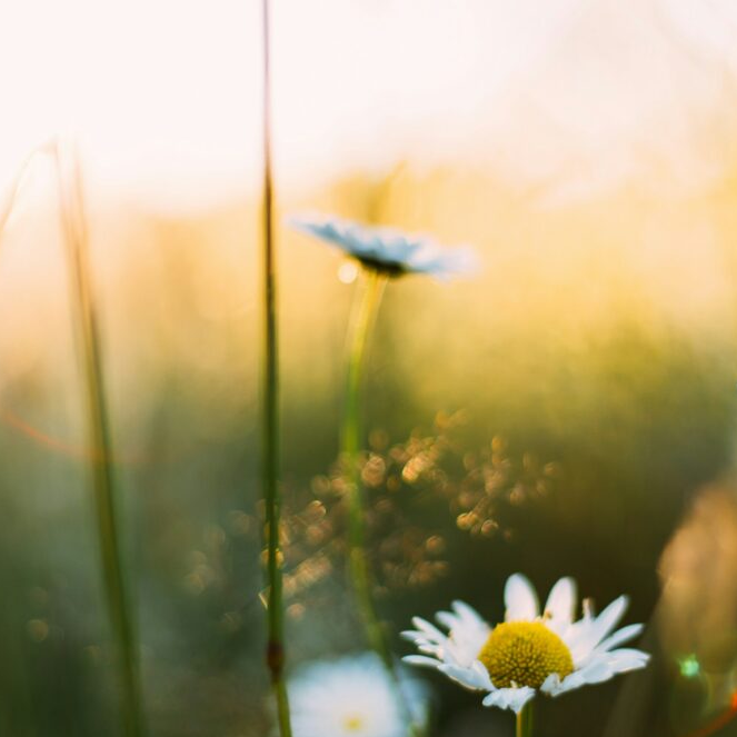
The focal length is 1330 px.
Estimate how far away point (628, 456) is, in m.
0.55
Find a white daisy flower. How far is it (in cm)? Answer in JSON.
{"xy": [528, 645], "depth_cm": 25.1}
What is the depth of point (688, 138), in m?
0.50
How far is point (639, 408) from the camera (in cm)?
55.6
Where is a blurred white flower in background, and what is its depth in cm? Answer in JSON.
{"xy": [350, 717], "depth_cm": 45.6}
